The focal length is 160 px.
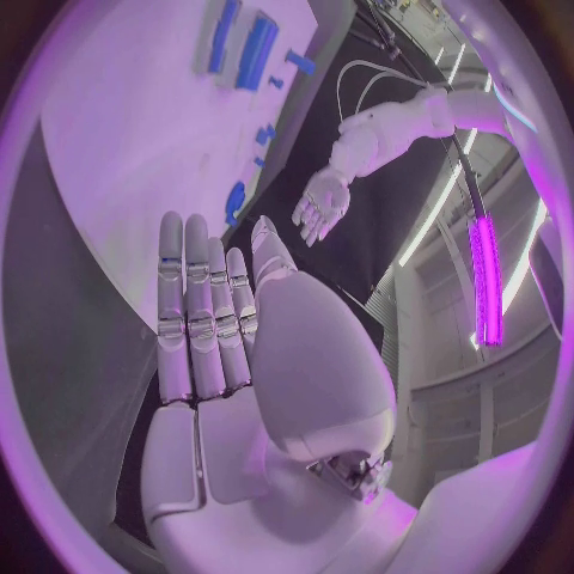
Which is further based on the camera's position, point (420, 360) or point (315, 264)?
point (420, 360)

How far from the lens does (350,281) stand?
1182 millimetres

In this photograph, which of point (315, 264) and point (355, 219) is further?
point (315, 264)

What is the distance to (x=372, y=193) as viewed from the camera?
31.47 inches

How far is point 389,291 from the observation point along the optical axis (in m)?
1.73

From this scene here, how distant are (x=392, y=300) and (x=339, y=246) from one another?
1.23 m

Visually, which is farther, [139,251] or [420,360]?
[420,360]

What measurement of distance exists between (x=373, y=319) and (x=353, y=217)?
2.345 ft

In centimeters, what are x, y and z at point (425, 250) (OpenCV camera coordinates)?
(262.7, -53.3, 222.9)

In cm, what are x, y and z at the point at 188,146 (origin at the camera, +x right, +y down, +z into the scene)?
(-8.8, -10.7, 11.7)

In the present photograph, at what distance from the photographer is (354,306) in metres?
1.15

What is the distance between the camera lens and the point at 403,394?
1.34 meters

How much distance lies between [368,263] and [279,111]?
106.4cm

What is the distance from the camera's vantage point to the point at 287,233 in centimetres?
102.2

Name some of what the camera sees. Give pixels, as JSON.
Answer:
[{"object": "board", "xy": [133, 133]}]

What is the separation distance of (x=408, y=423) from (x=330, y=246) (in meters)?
1.81

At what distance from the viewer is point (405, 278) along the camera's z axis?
2.09m

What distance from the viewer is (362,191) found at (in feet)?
2.65
